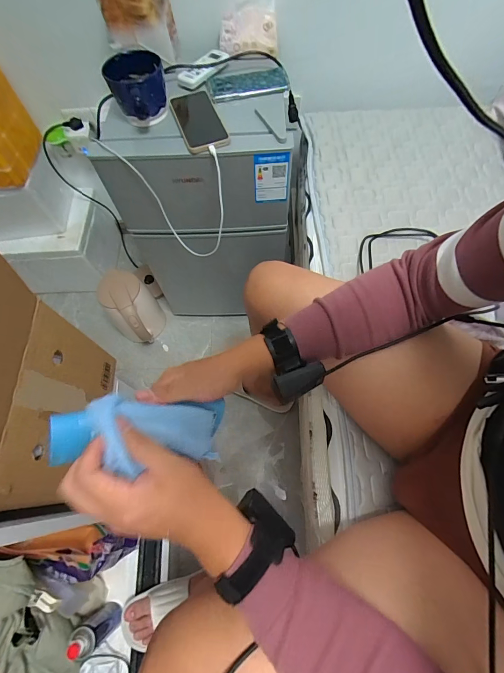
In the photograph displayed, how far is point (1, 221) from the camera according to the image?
973mm

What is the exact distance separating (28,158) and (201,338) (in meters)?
0.725

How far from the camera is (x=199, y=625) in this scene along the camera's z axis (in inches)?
13.19

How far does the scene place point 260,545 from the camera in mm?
309

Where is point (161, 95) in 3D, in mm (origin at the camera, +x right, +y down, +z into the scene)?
(-173, -458, 601)

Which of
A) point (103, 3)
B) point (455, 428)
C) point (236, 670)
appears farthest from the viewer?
point (103, 3)

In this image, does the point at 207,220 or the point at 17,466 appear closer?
the point at 17,466

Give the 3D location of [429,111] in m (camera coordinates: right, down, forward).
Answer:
(0.497, -0.629, 0.883)

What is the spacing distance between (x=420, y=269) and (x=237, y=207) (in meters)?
0.432

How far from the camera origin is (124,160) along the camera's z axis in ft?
1.921

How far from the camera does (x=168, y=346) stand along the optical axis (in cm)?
111.8

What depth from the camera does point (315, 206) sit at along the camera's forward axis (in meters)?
0.705

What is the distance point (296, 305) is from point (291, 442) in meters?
0.616

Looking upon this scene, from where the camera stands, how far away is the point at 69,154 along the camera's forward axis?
991mm

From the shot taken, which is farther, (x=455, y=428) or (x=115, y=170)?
(x=115, y=170)

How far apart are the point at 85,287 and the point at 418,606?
52.95 inches

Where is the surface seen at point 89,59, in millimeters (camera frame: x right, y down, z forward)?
(-375, -637, 728)

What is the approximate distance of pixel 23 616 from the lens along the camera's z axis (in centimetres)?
53.2

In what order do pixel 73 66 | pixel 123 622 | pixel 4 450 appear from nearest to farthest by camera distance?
pixel 4 450
pixel 123 622
pixel 73 66

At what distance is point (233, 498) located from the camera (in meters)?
0.891

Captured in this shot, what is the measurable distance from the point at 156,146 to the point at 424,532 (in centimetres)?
74.0

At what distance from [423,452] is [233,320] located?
0.812m
